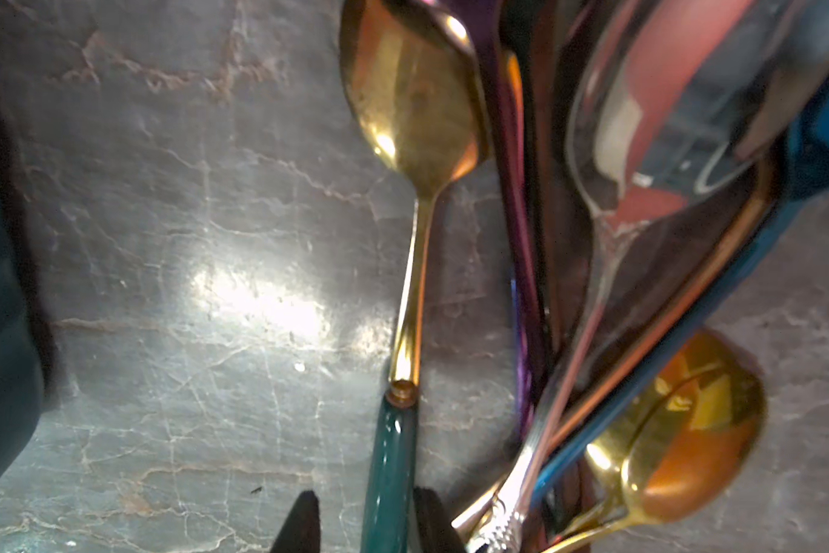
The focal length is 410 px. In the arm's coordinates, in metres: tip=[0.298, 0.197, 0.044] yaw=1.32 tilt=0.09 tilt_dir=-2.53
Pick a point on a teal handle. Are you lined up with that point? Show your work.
Teal handle: pixel (389, 492)
Spot straight below the gripper: (373, 431)
Error right in the image ≈ 0.005 m
Error up in the image ≈ -0.019 m
Image right, in the arm's axes = (cos(yaw), sin(yaw)) = (cos(1.32), sin(1.32)) = (0.248, 0.969)
Image up, in the arm's axes = (-sin(yaw), cos(yaw)) = (-0.969, 0.248)
Move = error right · image right + error up · image up = 0.005 · (0.248, 0.969) + (-0.019) · (-0.969, 0.248) = (0.020, 0.000) m
Target = tip + move = (0.298, 0.197) + (0.020, 0.000) = (0.318, 0.197) m
Distance to move = √(0.020² + 0.000²) = 0.02000 m
Lined up (within 0.02 m)? 0.02000 ≥ 0.02, so no
